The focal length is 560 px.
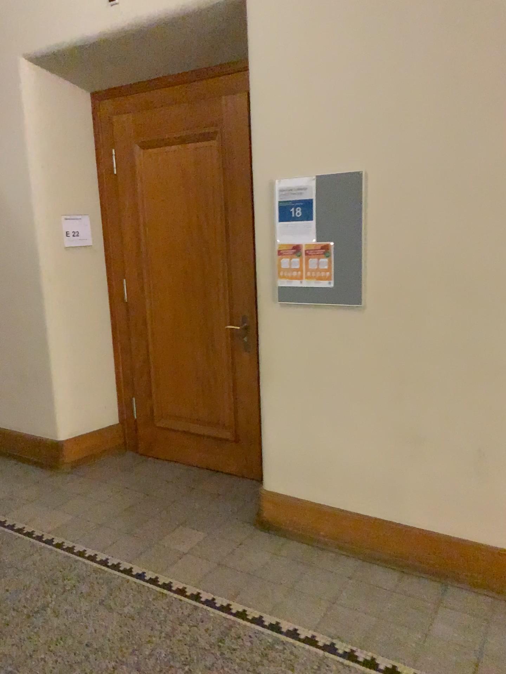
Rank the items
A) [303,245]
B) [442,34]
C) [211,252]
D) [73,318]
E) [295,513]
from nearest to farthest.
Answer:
[442,34]
[303,245]
[295,513]
[211,252]
[73,318]

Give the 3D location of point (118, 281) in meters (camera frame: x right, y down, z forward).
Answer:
(-0.94, -0.34, 3.93)

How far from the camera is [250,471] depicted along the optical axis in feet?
11.9

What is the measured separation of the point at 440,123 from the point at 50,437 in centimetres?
312

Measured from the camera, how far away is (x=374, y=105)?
2.36 metres

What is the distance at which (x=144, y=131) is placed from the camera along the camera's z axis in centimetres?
360

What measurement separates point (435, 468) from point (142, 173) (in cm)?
253

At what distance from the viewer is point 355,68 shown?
2373 millimetres

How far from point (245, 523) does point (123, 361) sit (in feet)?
5.10

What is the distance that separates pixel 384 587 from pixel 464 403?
2.92ft

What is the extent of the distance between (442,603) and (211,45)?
118 inches

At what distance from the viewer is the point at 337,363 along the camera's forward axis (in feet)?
8.72

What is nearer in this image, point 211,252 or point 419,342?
point 419,342

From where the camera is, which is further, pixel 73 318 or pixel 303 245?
pixel 73 318

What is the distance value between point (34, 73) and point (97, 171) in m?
0.70

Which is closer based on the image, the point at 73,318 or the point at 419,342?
the point at 419,342

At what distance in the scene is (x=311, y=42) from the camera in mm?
2453

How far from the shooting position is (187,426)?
385 cm

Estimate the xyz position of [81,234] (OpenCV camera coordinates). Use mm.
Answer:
(-1168, -655, 3838)

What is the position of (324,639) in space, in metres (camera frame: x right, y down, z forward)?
(0.28, 1.21, 2.17)

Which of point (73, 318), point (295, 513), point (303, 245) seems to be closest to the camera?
point (303, 245)

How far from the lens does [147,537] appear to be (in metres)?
2.94

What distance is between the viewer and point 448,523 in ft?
8.22
